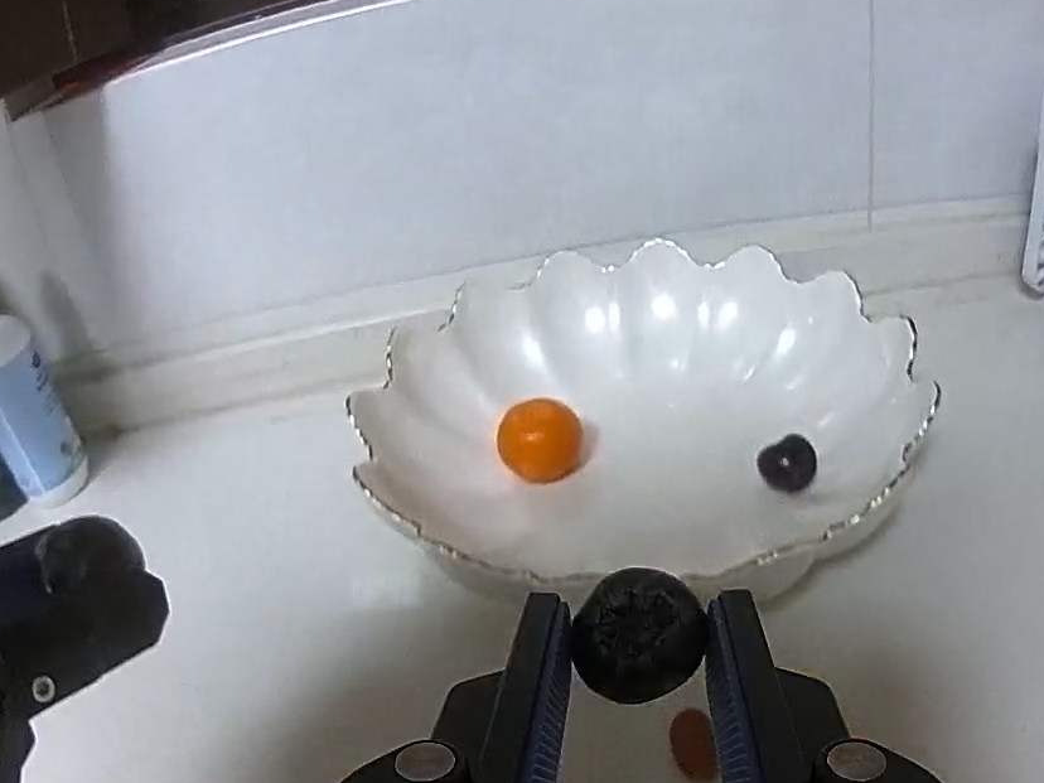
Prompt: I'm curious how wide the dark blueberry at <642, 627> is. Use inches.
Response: 0.8 in

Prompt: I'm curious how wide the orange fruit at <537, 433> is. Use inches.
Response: 1.7 in

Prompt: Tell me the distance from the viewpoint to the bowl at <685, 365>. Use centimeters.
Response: 47.1 cm

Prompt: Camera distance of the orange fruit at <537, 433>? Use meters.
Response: 0.390 m

